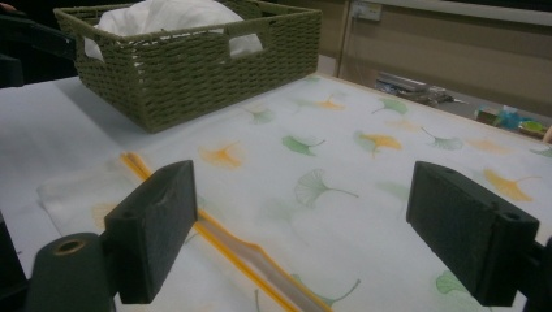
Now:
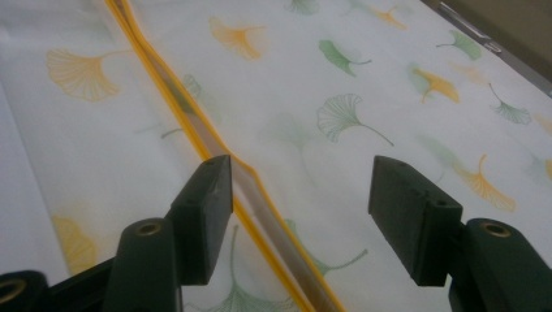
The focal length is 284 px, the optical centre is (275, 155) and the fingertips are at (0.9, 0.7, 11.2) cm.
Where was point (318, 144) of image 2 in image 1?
[301, 214]
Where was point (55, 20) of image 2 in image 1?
[90, 184]
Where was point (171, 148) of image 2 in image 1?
[194, 250]
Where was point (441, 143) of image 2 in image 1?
[397, 183]
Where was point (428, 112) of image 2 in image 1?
[380, 163]
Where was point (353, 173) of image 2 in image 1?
[335, 227]
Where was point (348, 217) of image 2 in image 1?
[340, 260]
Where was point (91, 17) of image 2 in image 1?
[115, 174]
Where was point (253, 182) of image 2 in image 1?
[260, 256]
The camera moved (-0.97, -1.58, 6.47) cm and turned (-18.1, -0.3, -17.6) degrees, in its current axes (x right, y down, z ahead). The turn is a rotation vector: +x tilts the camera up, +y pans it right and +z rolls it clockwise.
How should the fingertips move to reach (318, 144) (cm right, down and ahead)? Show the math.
Match in image 1: (301, 214)
Lens distortion: small
With the camera's turn undone = (301, 214) rotated by (18.1, 0.3, 17.6) degrees = (297, 130)
Shift in x = 297 - 318 = -21 px
Pixels from centre = 297 - 275 = 22 px
Depth = (focal length · move right - pixels from centre · move ahead) / shift = (284 · (-0.97) - 22 · 6.47) / (-21) = (-275.48 - 142.34) / (-21) = -417.82 / (-21) = 19.9 cm
Right of the camera = (x - centre x) · depth / focal length = (318 - 275) · 19.9 / 284 = 3.0 cm
Down from the camera = (y - centre y) · depth / focal length = (144 - 155) · 19.9 / 284 = -0.8 cm
From the fingertips = (right, down, depth) - fingertips = (3.0, -0.8, 19.9) - (0.9, 0.7, 11.2) = (2.1, -1.5, 8.7) cm
Would the fingertips close on that exact spot? no
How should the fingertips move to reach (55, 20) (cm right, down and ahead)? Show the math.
Match in image 1: (90, 184)
Lens distortion: small
With the camera's turn undone = (90, 184) rotated by (18.1, 0.3, 17.6) degrees = (97, 34)
Shift in x = 97 - 55 = 42 px
Pixels from centre = 97 - 275 = -178 px
Depth = (focal length · move right - pixels from centre · move ahead) / shift = (284 · (-0.97) - (-178) · 6.47) / 42 = (-275.48 - (-1151.66)) / 42 = 876.18 / 42 = 20.9 cm
Right of the camera ≈ -16.4 cm
Down from the camera ≈ -10.1 cm
From the fingertips = (right, down, depth) - fingertips = (-16.4, -10.1, 20.9) - (0.9, 0.7, 11.2) = (-17.3, -10.8, 9.7) cm
Would the fingertips close on that exact spot? no
